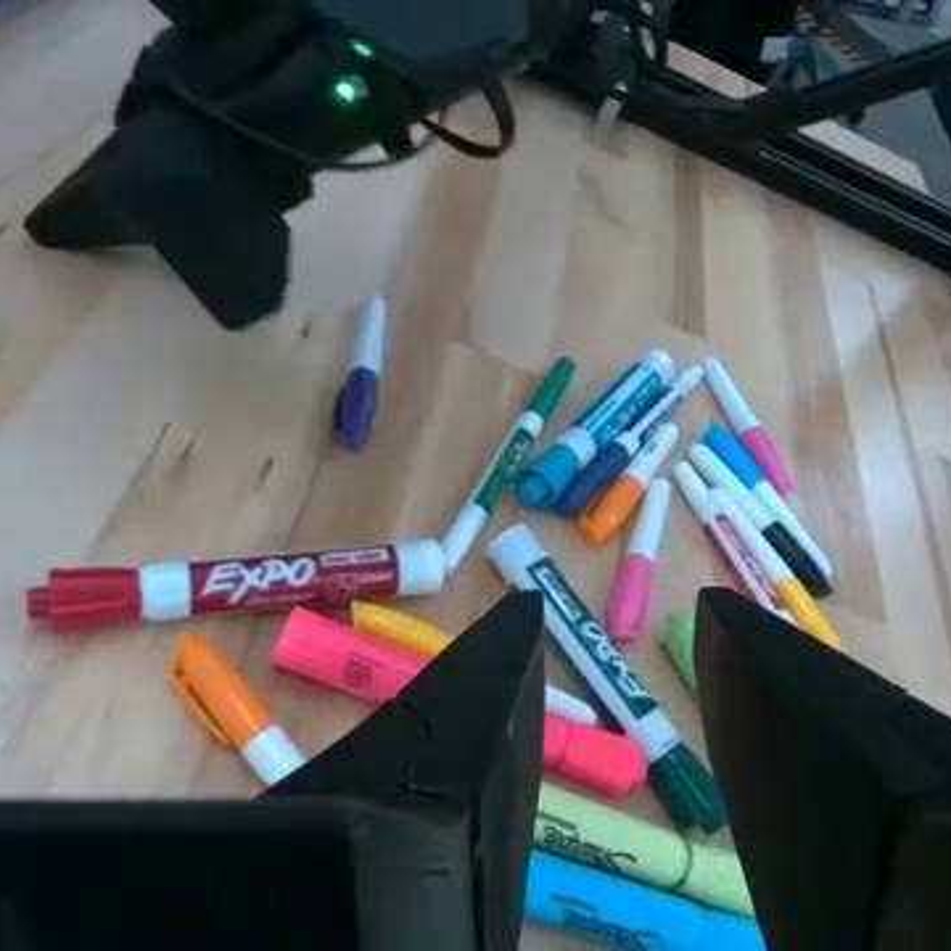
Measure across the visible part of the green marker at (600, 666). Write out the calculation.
True size ≈ 12.3 cm
Opposite edges: (505, 530), (715, 831)
Size in pixels = √((715 - 505)² + (831 - 530)²) = 367 px
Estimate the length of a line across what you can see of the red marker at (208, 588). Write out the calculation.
True size ≈ 12.2 cm
Opposite edges: (27, 603), (446, 569)
Size in pixels = √((446 - 27)² + (603 - 569)²) = 420 px
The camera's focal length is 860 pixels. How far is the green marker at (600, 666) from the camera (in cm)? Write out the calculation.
Depth = focal length × true size / size in pixels = 860 × 12.3 / 367 = 28.8 cm
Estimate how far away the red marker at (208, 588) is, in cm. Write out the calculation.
Depth = focal length × true size / size in pixels = 860 × 12.2 / 420 = 25.0 cm
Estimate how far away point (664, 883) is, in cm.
25.6
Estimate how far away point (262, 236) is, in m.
0.273
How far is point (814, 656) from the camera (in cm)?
8.4
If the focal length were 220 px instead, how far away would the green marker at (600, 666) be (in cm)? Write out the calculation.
Depth = focal length × true size / size in pixels = 220 × 12.3 / 367 = 7.4 cm
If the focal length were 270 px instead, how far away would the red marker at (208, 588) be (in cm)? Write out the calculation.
Depth = focal length × true size / size in pixels = 270 × 12.2 / 420 = 7.8 cm
